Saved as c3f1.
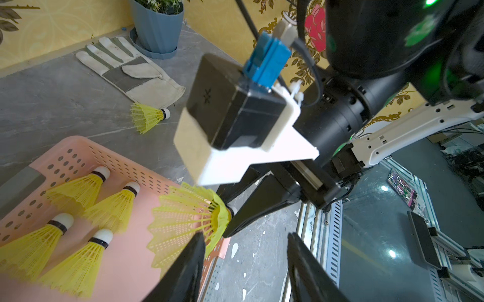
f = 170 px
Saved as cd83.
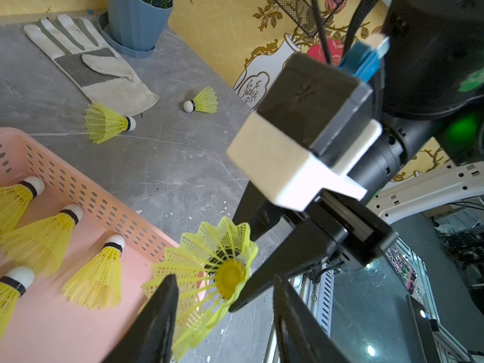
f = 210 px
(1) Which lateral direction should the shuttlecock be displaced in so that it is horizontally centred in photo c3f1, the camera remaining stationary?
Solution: right
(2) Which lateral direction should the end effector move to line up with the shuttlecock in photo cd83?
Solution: left
